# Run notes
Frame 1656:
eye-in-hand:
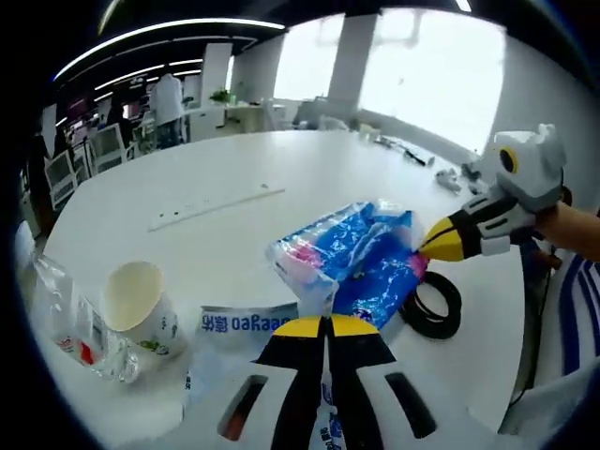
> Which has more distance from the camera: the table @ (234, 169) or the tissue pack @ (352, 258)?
The table
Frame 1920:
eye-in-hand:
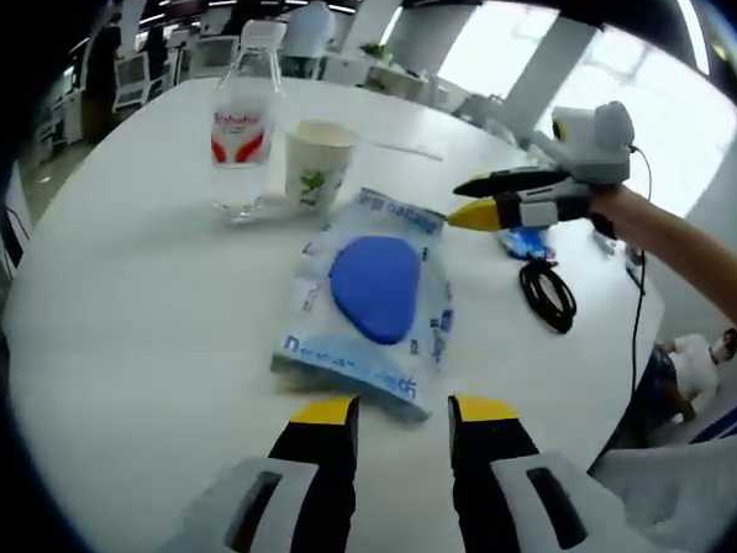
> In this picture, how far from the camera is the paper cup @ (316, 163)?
206 mm
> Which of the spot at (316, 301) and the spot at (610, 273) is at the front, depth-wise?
The spot at (316, 301)
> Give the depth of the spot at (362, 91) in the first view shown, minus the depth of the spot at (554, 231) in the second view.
1677 mm
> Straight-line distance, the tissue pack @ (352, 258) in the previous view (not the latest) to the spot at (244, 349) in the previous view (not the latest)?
131 mm
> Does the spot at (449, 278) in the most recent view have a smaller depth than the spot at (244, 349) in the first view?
Nope
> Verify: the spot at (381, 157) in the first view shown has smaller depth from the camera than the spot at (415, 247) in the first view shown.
Nope
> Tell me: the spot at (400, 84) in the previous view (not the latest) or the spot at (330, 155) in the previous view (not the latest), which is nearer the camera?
The spot at (330, 155) in the previous view (not the latest)
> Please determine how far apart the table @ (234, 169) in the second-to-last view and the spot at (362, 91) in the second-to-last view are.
2545 mm
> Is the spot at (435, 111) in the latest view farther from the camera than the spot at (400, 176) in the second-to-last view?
Yep
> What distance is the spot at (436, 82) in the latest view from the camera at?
1106 mm
